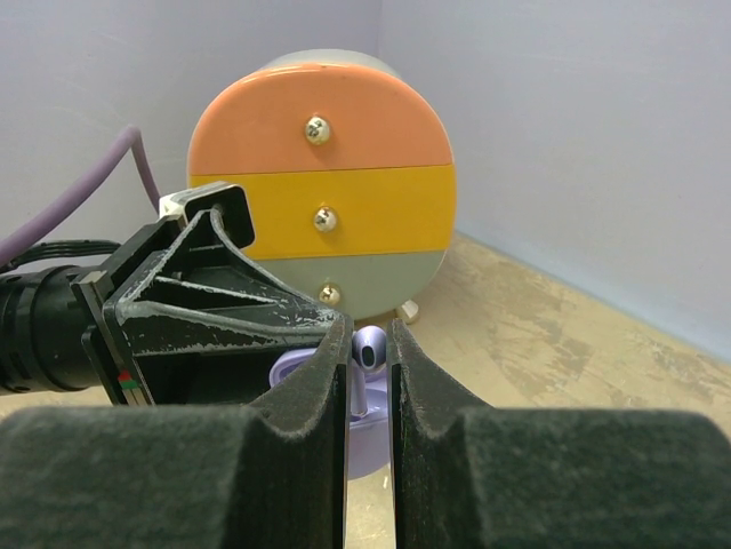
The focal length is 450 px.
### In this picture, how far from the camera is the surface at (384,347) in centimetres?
14.3 centimeters

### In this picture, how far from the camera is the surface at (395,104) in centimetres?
34.4 centimeters

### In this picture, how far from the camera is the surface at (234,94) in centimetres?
33.4 centimeters

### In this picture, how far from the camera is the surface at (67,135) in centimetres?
50.2 centimeters

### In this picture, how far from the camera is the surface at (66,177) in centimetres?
51.8 centimeters

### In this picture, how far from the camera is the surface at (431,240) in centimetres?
40.7 centimeters

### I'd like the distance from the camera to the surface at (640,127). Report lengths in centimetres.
44.3 centimeters

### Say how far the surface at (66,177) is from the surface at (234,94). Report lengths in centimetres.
31.4 centimeters

